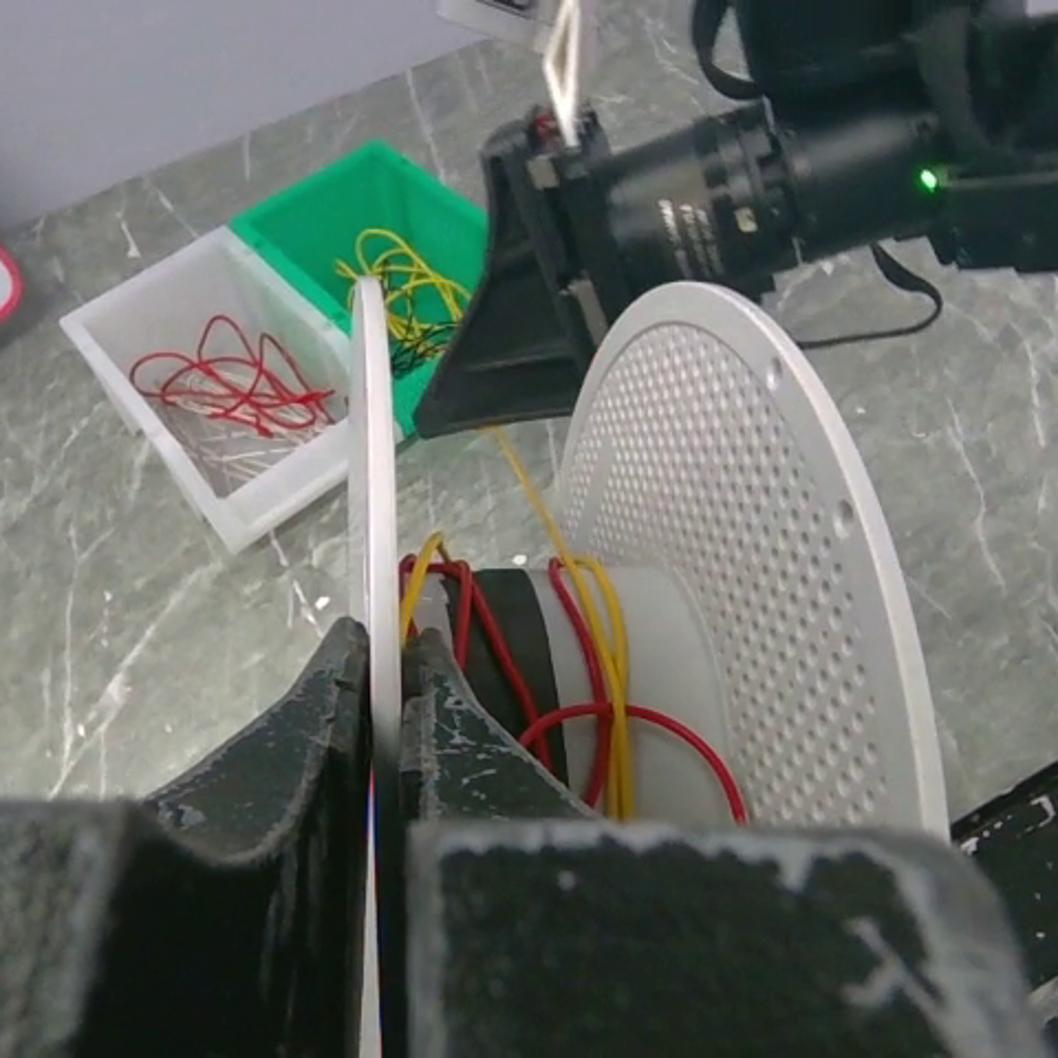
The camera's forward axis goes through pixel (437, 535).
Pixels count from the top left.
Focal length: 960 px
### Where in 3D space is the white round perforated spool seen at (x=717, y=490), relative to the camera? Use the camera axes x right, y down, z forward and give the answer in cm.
(5.1, -0.8, 17.3)

